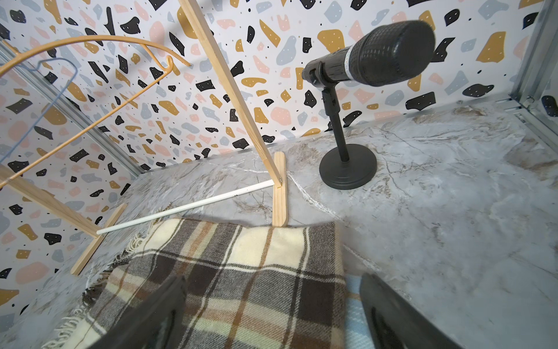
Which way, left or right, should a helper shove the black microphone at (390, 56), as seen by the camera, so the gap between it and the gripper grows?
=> Right.
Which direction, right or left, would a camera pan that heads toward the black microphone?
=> Right.
